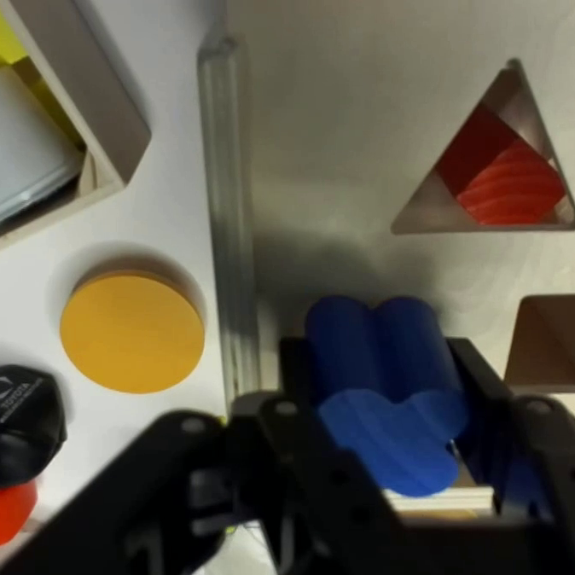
whats closer to the camera the orange disc or the low wooden tray
the low wooden tray
How wide is the orange disc from the gripper's point of view in centimeters?
7 cm
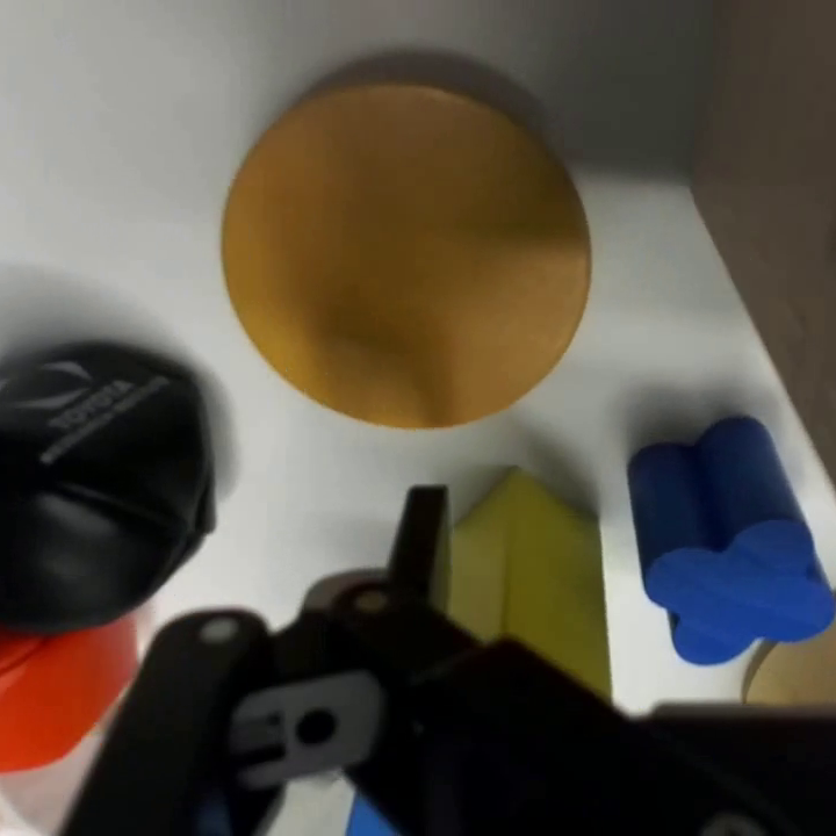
How wide is the blue flower-shaped block at (728,547) from the gripper's point of view in centimeters?
3 cm
